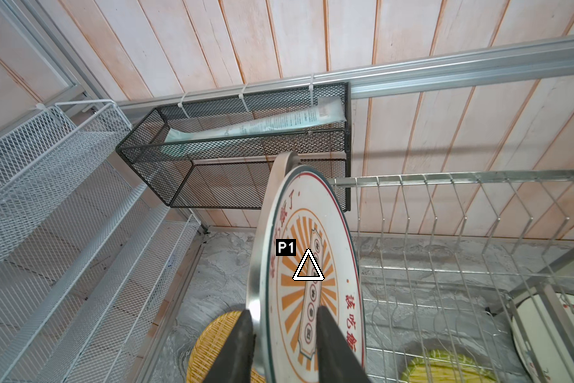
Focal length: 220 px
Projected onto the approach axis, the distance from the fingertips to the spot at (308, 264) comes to 57 millimeters.
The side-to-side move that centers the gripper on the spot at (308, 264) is 20 millimeters right.
